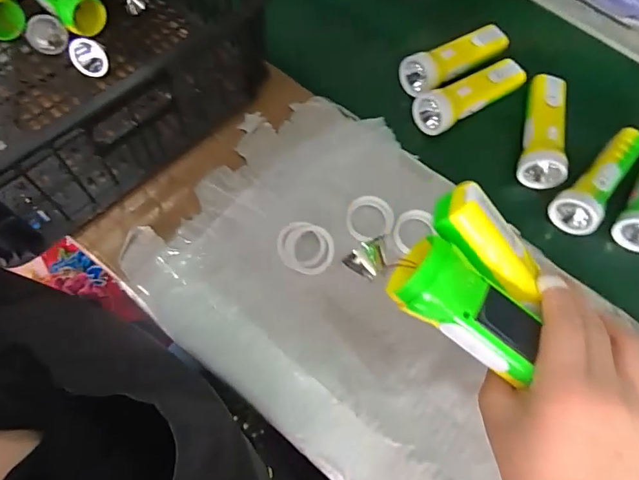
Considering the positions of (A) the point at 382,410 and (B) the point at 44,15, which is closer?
(A) the point at 382,410

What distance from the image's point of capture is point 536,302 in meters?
0.282

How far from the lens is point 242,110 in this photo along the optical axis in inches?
20.81

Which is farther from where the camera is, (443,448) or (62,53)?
(62,53)

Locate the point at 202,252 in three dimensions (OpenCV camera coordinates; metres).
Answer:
(-0.127, 0.014, 0.457)

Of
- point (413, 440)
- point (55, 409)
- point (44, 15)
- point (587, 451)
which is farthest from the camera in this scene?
point (44, 15)

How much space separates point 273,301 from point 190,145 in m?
0.212

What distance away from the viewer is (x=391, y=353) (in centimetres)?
44.4

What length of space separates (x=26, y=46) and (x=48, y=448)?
49.6 cm

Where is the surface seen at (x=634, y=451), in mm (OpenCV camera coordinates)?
(168, 113, 231)

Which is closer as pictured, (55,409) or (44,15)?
(55,409)

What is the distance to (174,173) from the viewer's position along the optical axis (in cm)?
48.7

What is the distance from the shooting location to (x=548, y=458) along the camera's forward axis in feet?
0.770

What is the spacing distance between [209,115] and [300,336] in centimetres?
28.8

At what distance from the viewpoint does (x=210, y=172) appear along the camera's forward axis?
494mm

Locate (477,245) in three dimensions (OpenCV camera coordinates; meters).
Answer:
(0.099, 0.004, 0.272)

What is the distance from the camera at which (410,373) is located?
17.19 inches

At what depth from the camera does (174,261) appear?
1.467 ft

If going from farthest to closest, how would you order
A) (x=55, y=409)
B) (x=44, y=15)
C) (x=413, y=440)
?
1. (x=44, y=15)
2. (x=413, y=440)
3. (x=55, y=409)

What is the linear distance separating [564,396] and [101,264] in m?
0.426

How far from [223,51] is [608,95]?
2.069 ft

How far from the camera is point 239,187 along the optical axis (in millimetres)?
494

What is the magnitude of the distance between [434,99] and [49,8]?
1.532 feet
